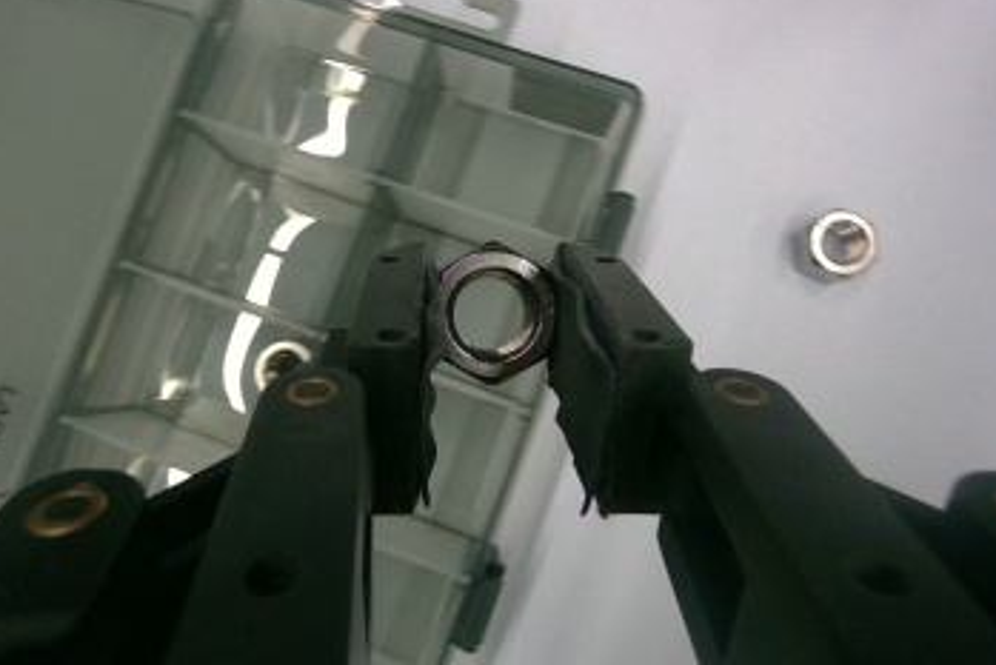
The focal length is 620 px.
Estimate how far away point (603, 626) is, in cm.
19.9
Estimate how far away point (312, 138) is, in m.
0.220
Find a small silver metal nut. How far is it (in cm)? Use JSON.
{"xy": [834, 244], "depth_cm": 20.6}
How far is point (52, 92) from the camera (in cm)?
22.7
